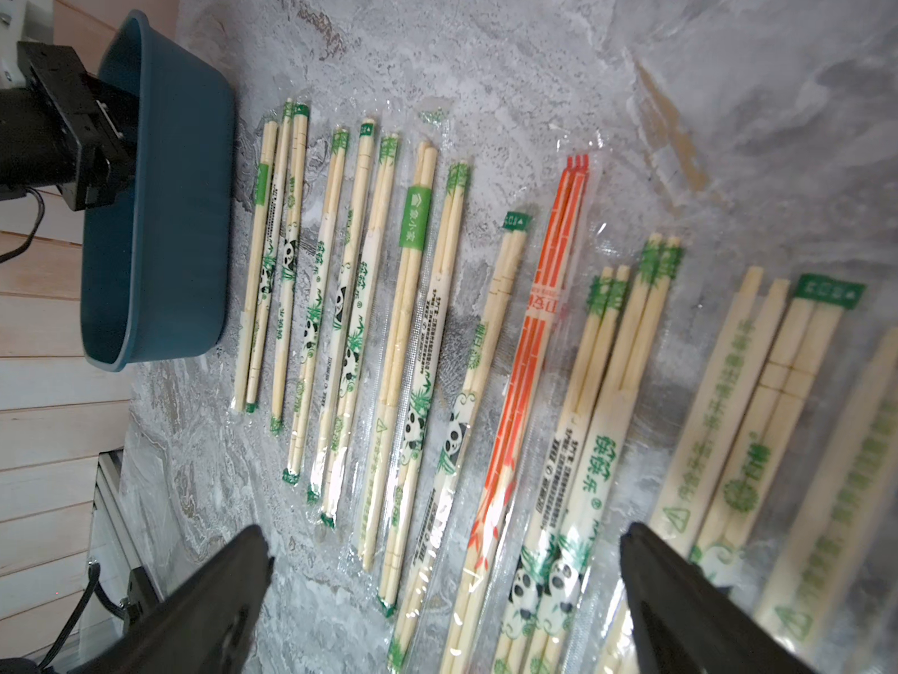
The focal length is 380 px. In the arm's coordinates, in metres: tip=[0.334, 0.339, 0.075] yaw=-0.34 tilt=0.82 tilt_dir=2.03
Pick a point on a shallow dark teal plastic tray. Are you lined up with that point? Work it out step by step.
Shallow dark teal plastic tray: pixel (156, 240)
Where the gripper would land if it went straight down: (545, 491)
Offset right in the image ≈ -0.251 m
Offset up in the image ≈ 0.120 m
Image right, in the arm's axes = (cos(yaw), sin(yaw)) = (cos(-0.34), sin(-0.34)) = (0.943, -0.333)
Image up, in the arm's axes = (-sin(yaw), cos(yaw)) = (0.333, 0.943)
Move = offset right × image right + offset up × image up = -0.251 × (0.943, -0.333) + 0.120 × (0.333, 0.943) = (-0.197, 0.197) m
Goal = tip + move = (0.334, 0.339) + (-0.197, 0.197) = (0.137, 0.536) m
Length of the move = √((-0.197)² + 0.197²) = 0.279 m
Lined up (within 0.02 m)? 0.279 ≥ 0.02, so no
